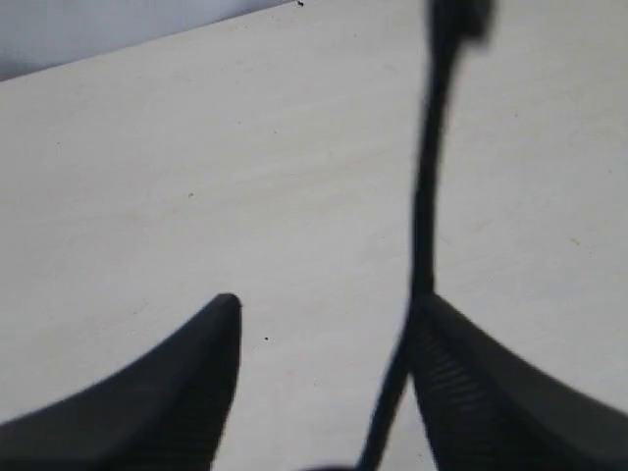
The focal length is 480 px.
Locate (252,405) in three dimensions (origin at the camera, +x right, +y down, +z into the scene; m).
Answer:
(-0.030, 0.095, 0.244)

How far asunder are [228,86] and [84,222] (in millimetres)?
141

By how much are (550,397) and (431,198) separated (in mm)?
217

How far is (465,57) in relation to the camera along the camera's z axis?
0.338 m

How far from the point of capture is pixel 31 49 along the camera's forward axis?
1.331 ft

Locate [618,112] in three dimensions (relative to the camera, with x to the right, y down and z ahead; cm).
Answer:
(18.3, -6.2, 29.3)

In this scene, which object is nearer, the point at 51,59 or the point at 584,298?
the point at 584,298

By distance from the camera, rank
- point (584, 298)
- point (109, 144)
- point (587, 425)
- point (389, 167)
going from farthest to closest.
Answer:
point (109, 144)
point (389, 167)
point (584, 298)
point (587, 425)

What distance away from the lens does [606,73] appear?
12.19 inches

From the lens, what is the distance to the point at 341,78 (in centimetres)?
35.0

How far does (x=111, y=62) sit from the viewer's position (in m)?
0.406

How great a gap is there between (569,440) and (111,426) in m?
0.062

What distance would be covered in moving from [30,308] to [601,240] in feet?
1.076

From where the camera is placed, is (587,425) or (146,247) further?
(146,247)

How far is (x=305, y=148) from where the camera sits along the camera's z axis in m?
0.322

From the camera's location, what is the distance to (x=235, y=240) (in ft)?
0.969

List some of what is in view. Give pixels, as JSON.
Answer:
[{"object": "cord", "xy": [424, 206]}]

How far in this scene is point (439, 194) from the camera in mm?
286
